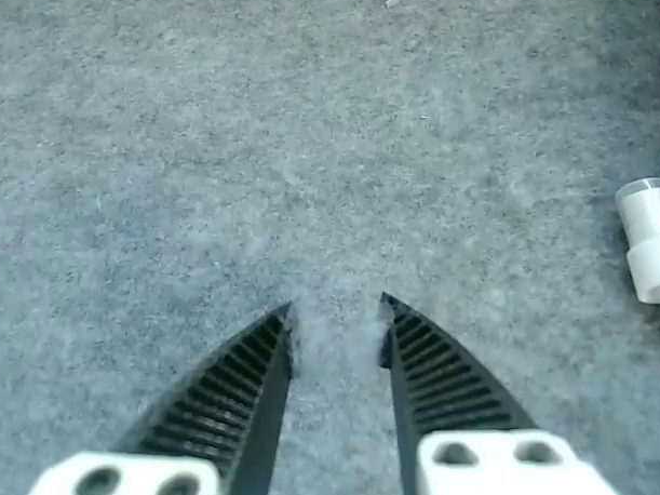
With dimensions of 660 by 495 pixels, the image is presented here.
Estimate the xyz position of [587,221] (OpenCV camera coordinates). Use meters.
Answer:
(0.099, -0.010, 0.189)

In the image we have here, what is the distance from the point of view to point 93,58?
264 mm

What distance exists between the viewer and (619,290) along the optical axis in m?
0.176

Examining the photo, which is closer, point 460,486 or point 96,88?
point 460,486

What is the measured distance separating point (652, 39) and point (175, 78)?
0.230 m

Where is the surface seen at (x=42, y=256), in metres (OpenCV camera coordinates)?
(-0.125, 0.004, 0.212)

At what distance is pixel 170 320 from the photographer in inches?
7.53

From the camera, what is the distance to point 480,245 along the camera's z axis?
0.622 ft

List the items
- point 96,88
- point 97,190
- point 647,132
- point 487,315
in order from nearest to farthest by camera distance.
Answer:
point 487,315, point 647,132, point 97,190, point 96,88

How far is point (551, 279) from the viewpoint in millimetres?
181

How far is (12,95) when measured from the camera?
0.851 feet

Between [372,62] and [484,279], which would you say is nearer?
[484,279]

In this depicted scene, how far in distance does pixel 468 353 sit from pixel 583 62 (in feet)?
0.588

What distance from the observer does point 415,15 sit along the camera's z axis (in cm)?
24.9

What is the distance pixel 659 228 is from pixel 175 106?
0.212 metres

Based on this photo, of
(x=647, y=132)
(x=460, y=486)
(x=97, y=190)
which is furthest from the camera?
(x=97, y=190)

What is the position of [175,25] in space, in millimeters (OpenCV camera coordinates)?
(-85, -122, 268)

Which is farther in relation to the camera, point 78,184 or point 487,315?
point 78,184

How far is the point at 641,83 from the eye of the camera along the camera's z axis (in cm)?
21.4

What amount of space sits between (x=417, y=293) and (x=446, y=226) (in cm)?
3.1

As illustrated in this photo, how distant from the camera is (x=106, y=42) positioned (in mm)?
269

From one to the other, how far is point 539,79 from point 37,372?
0.801 feet

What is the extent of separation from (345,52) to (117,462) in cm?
21.7
